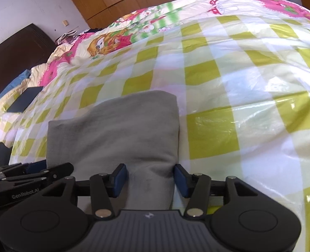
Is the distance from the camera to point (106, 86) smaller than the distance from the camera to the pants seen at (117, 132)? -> Nope
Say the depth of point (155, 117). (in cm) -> 16.5 cm
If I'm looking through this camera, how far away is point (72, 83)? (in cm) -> 38.6 cm
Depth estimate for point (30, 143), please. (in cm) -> 31.5 cm
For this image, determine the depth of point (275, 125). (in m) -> 0.122 m
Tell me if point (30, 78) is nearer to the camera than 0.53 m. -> Nope
